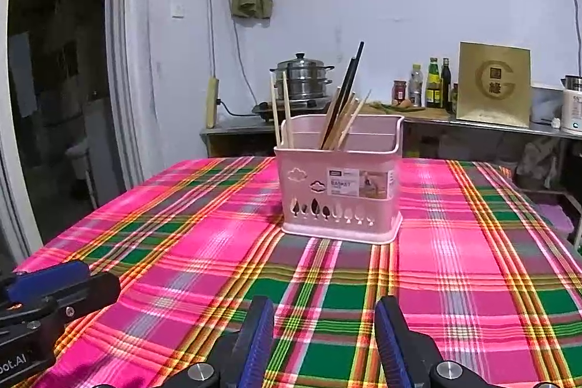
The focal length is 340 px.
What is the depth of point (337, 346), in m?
0.25
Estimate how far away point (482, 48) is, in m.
1.03
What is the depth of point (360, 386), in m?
0.21
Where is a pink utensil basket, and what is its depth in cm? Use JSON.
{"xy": [344, 192], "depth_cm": 38.5}
